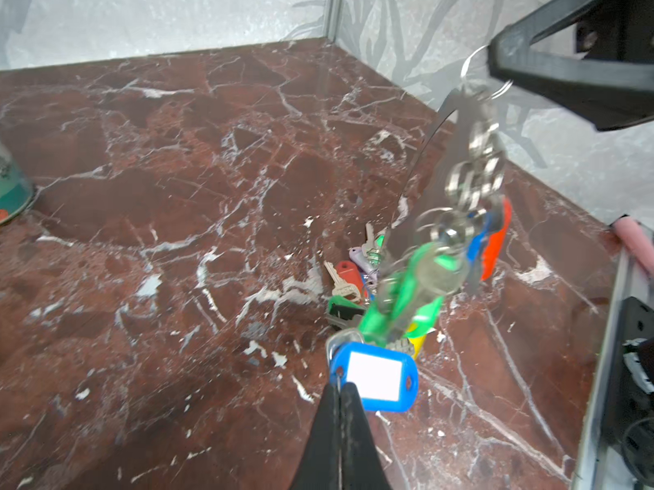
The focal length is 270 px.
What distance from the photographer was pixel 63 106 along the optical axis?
347mm

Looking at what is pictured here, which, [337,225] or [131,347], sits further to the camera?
[337,225]

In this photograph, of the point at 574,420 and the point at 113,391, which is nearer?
the point at 113,391

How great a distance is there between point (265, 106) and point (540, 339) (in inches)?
18.17

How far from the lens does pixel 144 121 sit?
36.0cm

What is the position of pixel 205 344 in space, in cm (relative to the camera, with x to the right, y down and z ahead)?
(-9.4, 7.3, 22.1)

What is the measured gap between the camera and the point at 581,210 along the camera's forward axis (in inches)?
17.30

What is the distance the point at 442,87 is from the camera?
22.82 inches

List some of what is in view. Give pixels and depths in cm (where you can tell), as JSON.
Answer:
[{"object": "blue key", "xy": [376, 377], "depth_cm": 10.9}, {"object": "keyring", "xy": [452, 144]}]

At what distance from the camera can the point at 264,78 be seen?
48.6cm

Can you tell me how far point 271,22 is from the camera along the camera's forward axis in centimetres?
60.2

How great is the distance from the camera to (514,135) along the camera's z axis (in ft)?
1.72

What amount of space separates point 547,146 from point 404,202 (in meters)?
0.35

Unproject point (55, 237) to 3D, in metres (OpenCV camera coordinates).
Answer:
(-0.233, -0.006, 0.249)

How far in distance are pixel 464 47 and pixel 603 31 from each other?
0.49m

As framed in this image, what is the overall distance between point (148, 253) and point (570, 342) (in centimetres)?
43.3

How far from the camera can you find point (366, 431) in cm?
7.1

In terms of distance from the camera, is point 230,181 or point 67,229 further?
point 230,181
